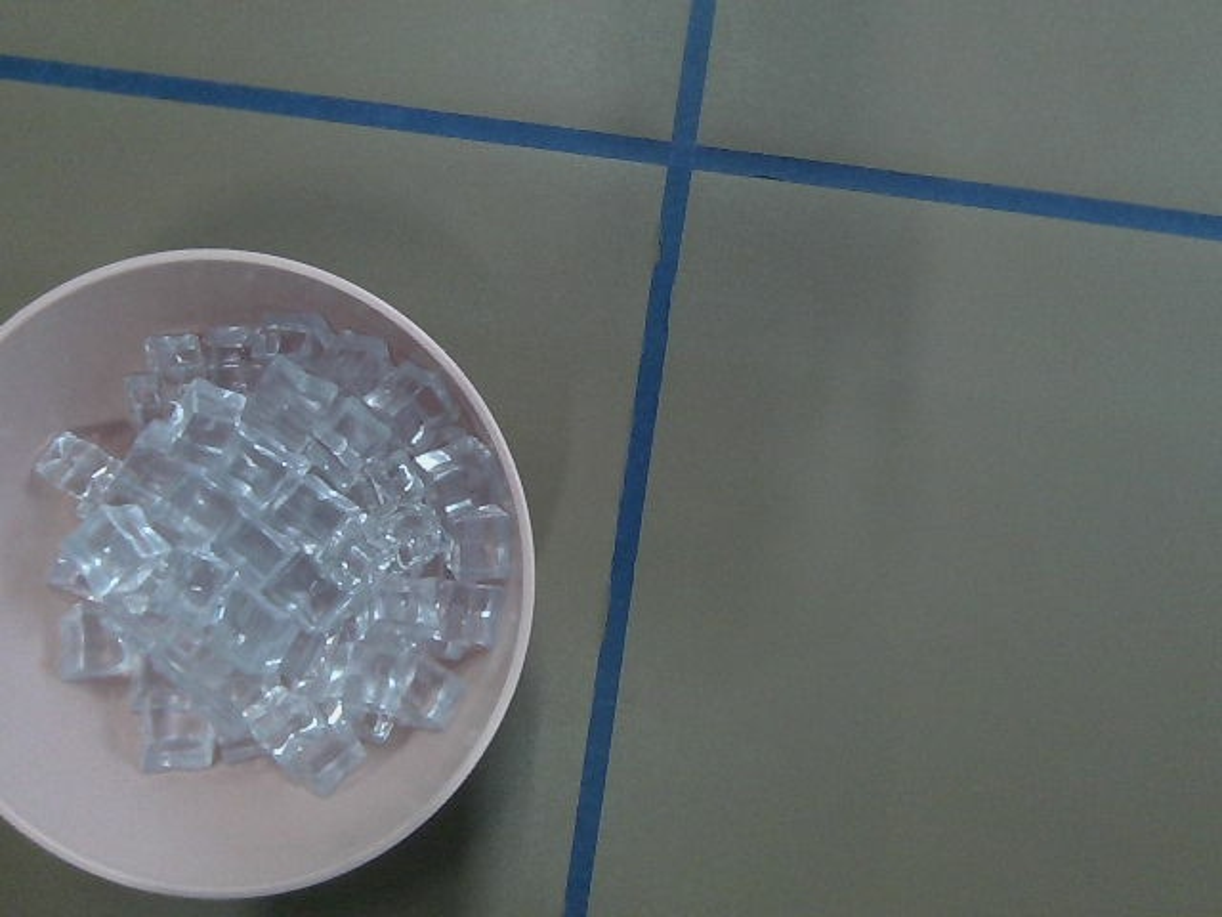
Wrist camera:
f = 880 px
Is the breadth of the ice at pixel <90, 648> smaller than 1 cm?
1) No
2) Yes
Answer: 1
